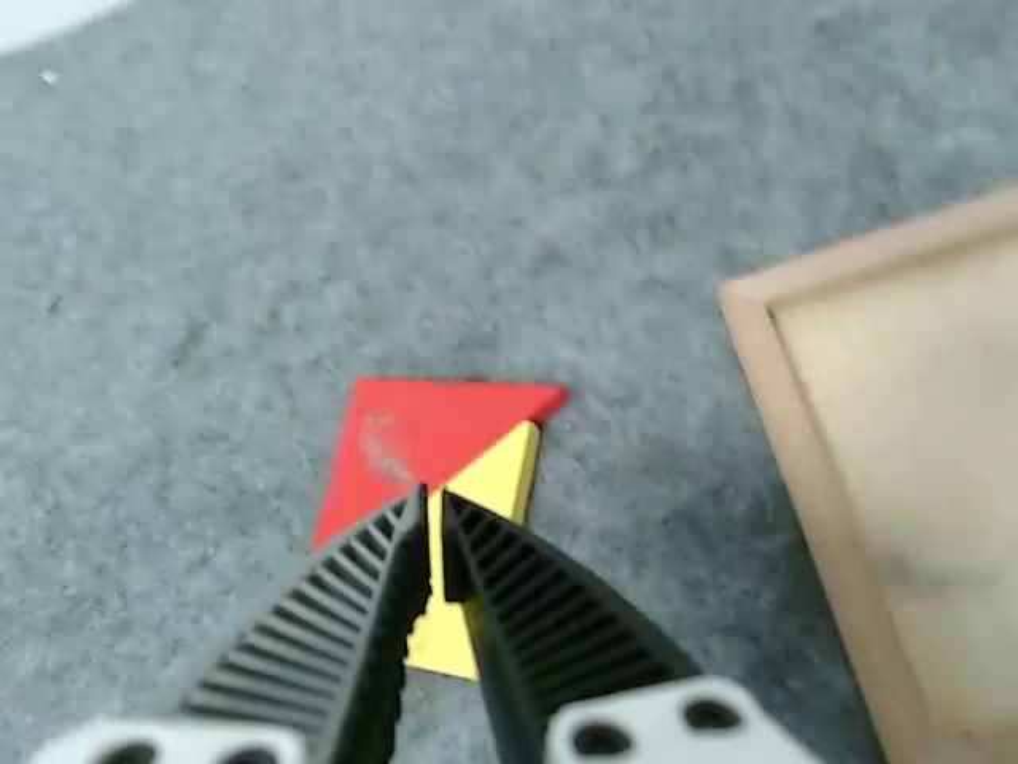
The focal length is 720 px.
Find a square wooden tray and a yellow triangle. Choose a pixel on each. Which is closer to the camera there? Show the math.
Square wooden tray: at (878, 341), depth ≈ 16.3 cm
Yellow triangle: at (497, 481), depth ≈ 18.7 cm
Compare the depths: 16.3 < 18.7
Answer: square wooden tray
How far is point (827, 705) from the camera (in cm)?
15.4
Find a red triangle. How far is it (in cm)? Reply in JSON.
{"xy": [411, 430], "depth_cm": 20.4}
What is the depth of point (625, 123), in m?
0.229
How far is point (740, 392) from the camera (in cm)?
18.3
